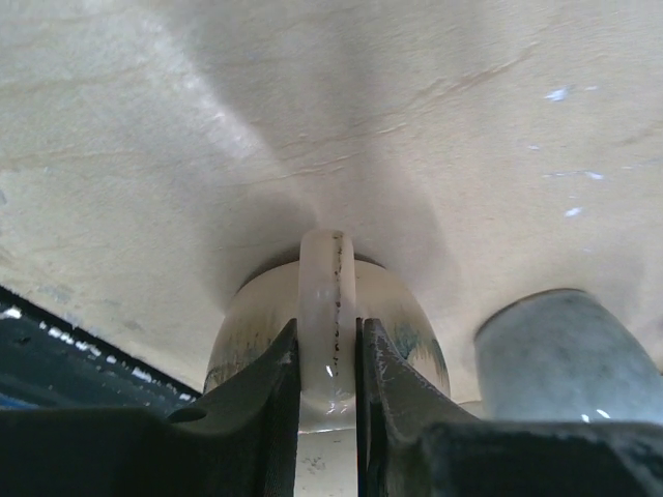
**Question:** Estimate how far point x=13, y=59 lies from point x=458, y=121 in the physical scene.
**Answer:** Measured point to point, point x=458, y=121 and point x=13, y=59 are 5.3 in apart.

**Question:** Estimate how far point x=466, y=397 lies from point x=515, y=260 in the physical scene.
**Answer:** Measured point to point, point x=515, y=260 and point x=466, y=397 are 6.8 in apart.

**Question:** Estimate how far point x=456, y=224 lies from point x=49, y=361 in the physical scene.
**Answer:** Measured point to point, point x=49, y=361 and point x=456, y=224 are 8.0 in apart.

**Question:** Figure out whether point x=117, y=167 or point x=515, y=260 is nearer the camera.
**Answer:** Looking at point x=515, y=260 and point x=117, y=167, what sits nearer the lens is point x=117, y=167.

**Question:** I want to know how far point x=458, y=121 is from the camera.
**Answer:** Measured from the camera, point x=458, y=121 is 6.2 in away.

